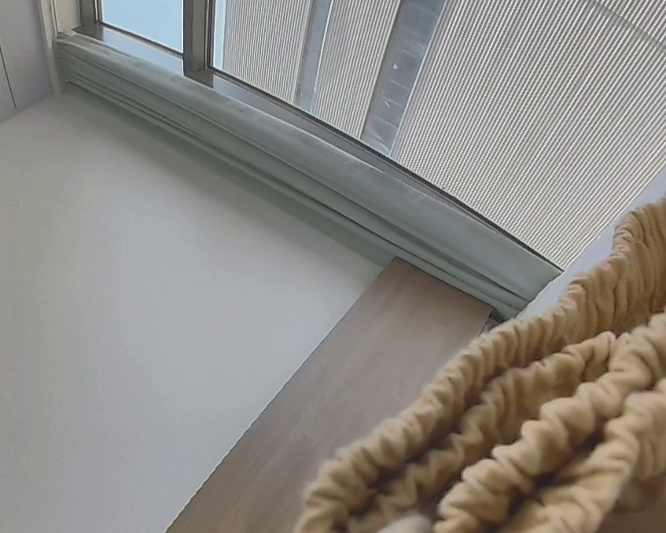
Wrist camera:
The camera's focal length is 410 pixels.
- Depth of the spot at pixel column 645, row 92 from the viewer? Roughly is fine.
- 789mm.
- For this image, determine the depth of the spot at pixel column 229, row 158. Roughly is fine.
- 1590mm.
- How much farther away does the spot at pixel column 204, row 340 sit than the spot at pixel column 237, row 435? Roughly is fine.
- 183mm.
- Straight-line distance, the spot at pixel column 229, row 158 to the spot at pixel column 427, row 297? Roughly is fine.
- 922mm.
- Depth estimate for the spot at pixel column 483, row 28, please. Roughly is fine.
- 988mm.
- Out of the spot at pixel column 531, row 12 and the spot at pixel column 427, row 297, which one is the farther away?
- The spot at pixel column 427, row 297.
